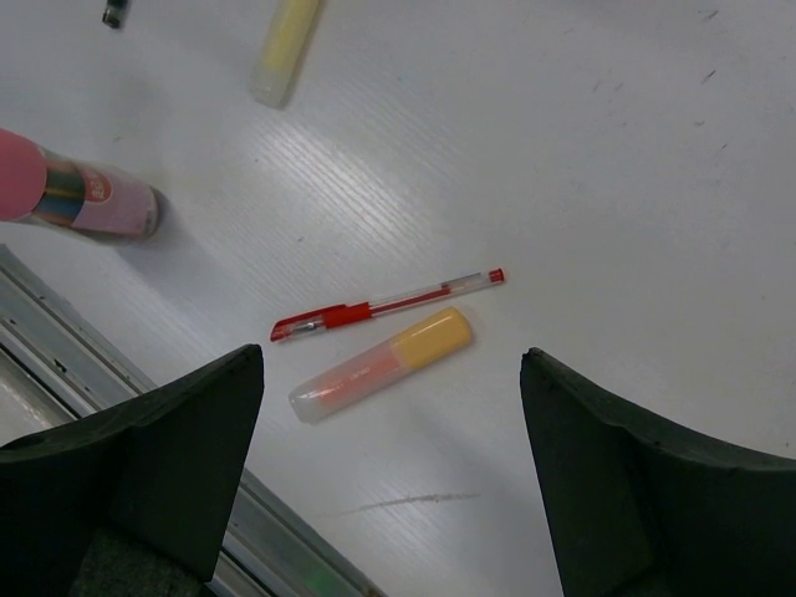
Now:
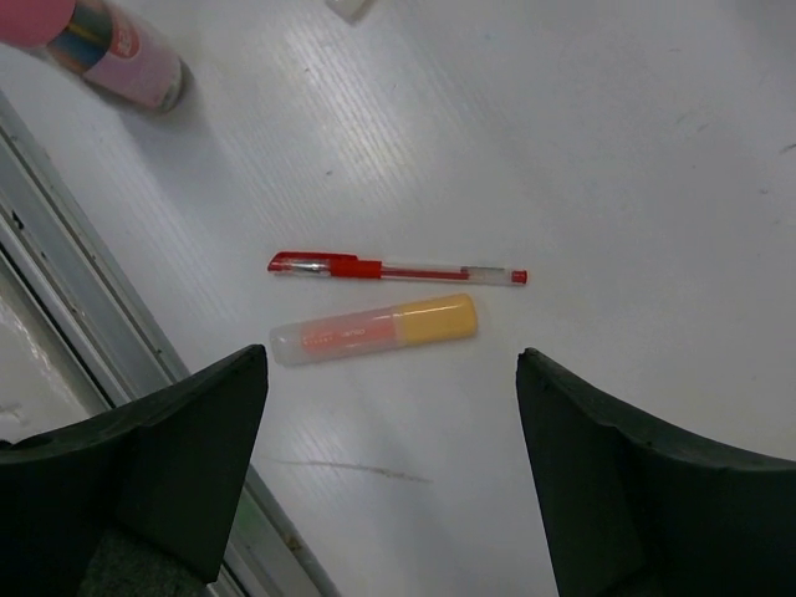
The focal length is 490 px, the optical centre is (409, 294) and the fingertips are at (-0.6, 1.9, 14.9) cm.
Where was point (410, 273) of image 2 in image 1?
[397, 304]
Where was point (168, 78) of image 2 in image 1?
[144, 206]
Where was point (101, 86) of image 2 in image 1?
[89, 230]
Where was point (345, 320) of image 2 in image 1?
[350, 364]
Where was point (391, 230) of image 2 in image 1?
[368, 272]
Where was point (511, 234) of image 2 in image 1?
[477, 239]
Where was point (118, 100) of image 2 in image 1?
[109, 237]
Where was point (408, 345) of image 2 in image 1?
[414, 370]
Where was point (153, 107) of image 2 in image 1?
[139, 234]
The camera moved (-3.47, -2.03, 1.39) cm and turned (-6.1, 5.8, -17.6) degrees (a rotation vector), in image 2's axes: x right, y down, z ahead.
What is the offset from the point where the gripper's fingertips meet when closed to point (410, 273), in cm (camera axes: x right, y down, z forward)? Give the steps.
In image 1: (397, 304)
Lens distortion: small
Without the rotation = (397, 304) rotated by (6.1, -5.8, 17.6) degrees = (353, 241)
Shift in x = 353 − 410 = -57 px
Pixels from centre = 353 − 409 = -56 px
Depth = (focal length × move right − pixels from centre × move ahead) ÷ shift = (490 × (-3.47) − (-56) × 1.39) ÷ (-57) = (-1700.3 − (-77.84)) ÷ (-57) = -1622.46 ÷ (-57) = 28.5 cm
Right of the camera = (x − centre x) × depth ÷ focal length = (410 − 409) × 28.5 ÷ 490 = 0.1 cm
Down from the camera = (y − centre y) × depth ÷ focal length = (273 − 294) × 28.5 ÷ 490 = -1.2 cm
From the fingertips = (right, down, depth) − fingertips = (0.1, -1.2, 28.5) − (-0.6, 1.9, 14.9) = (0.7, -3.1, 13.6) cm
Between the fingers? no
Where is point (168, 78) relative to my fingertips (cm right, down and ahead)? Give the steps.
In image 1: (144, 206)
Lens distortion: small
Without the rotation = (144, 206) rotated by (6.1, -5.8, 17.6) degrees = (118, 52)
Shift in x = 118 − 168 = -50 px
Pixels from centre = 118 − 409 = -291 px
Depth = (focal length × move right − pixels from centre × move ahead) ÷ shift = (490 × (-3.47) − (-291) × 1.39) ÷ (-50) = (-1700.3 − (-404.49)) ÷ (-50) = -1295.81 ÷ (-50) = 25.9 cm
Right of the camera ≈ -12.9 cm
Down from the camera ≈ -11.6 cm
From the fingertips = (right, down, depth) − fingertips = (-12.9, -11.6, 25.9) − (-0.6, 1.9, 14.9) = (-12.3, -13.5, 11.0) cm
Between the fingers? no
